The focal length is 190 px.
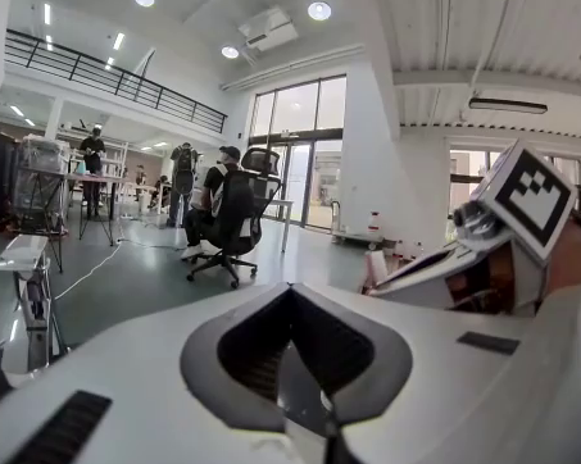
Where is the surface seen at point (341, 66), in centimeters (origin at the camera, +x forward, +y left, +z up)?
(322.3, -122.1, 359.8)

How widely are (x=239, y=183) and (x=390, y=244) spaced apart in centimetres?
310.6

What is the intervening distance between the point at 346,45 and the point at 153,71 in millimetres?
4478

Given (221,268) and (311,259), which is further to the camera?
(311,259)

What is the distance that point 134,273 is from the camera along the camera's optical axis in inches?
46.22

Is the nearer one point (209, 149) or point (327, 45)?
point (327, 45)

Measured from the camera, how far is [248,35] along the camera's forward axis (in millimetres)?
2689

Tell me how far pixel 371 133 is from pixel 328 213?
1.855 metres

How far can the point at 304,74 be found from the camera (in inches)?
140.54

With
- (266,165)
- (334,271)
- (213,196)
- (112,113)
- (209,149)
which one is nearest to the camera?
(266,165)

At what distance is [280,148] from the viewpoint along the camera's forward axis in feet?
14.635

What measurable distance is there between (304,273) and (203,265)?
0.953 m

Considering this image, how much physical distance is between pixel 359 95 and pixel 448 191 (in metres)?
2.574

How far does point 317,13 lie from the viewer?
6.736ft

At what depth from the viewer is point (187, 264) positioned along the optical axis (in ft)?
5.265

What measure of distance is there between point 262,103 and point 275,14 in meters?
2.408

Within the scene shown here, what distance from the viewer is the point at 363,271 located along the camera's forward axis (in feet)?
7.295

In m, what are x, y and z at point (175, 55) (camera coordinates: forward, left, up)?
(2.992, 2.852, 4.201)

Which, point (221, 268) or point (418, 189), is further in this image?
point (418, 189)

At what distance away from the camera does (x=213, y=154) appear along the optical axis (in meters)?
4.909

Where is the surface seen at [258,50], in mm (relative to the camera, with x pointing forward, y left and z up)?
(3493, 772, 4550)

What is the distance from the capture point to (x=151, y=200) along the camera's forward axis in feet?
11.139

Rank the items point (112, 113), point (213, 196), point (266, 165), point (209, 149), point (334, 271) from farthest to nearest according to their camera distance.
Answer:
1. point (209, 149)
2. point (112, 113)
3. point (334, 271)
4. point (213, 196)
5. point (266, 165)
